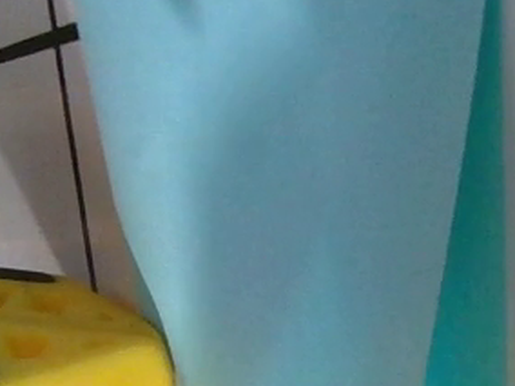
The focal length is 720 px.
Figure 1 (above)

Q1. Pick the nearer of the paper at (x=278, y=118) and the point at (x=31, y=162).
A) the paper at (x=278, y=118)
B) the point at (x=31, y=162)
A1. A)

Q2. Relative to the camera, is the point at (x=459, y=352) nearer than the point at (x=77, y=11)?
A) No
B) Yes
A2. B)

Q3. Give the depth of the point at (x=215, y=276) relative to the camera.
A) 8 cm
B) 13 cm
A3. B)

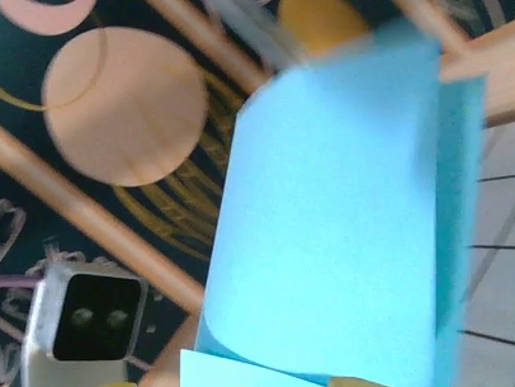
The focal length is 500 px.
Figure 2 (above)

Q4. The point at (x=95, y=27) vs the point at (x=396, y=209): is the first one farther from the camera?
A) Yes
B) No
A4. A)

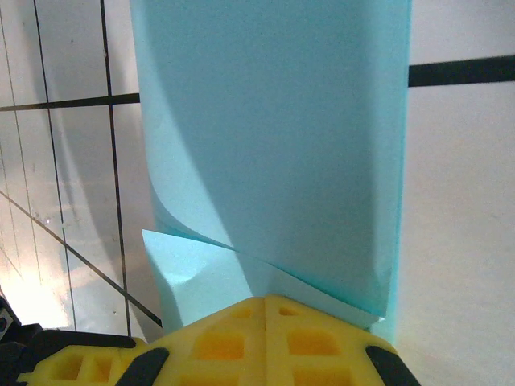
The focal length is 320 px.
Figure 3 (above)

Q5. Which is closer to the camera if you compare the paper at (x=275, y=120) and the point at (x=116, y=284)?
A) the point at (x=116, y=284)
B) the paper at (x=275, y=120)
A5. B)

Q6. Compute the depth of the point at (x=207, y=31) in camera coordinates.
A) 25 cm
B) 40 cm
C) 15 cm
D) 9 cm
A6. D)

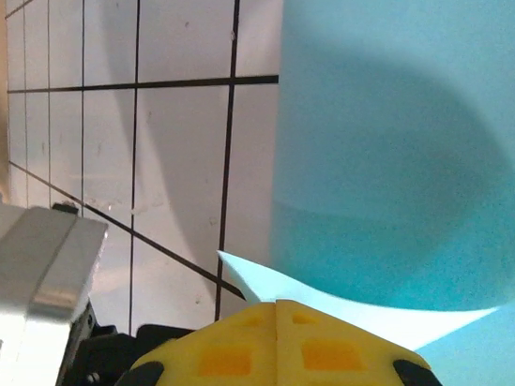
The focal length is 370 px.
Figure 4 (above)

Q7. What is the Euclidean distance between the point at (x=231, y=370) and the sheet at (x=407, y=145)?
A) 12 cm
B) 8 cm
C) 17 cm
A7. B)

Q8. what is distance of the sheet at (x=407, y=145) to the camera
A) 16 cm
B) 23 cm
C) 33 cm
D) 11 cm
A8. D)

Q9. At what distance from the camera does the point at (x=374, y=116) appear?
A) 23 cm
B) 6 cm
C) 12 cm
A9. C)

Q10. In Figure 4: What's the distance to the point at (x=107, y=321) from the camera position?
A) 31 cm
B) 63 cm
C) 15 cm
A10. A)

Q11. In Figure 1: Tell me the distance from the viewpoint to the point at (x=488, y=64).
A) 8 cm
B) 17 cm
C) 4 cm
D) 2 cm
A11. A)

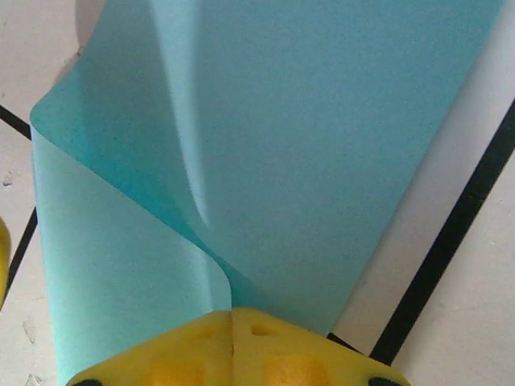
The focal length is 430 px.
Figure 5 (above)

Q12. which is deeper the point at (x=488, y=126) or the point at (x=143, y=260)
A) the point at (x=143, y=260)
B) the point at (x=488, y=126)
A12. A)

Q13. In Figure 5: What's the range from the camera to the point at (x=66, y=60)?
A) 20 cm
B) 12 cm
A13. B)

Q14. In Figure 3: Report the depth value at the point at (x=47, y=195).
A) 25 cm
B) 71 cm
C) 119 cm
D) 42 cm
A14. A)

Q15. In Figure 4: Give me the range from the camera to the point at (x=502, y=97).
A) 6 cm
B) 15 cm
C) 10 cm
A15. C)

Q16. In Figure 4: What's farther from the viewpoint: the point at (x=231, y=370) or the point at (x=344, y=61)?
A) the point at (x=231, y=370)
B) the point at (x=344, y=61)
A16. B)

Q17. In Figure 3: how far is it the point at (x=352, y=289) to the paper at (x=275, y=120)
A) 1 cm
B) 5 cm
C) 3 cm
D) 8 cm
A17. B)

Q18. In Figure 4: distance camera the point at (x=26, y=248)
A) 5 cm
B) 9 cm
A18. B)

